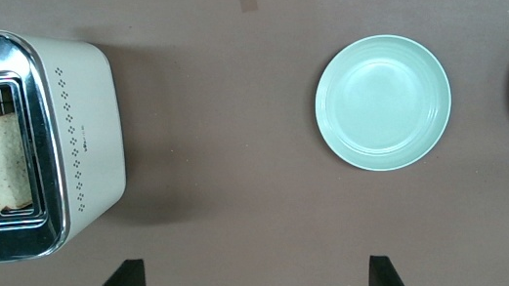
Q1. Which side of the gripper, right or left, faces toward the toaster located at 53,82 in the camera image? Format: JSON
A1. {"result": "left"}

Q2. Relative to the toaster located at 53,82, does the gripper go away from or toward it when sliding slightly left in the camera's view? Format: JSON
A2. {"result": "toward"}

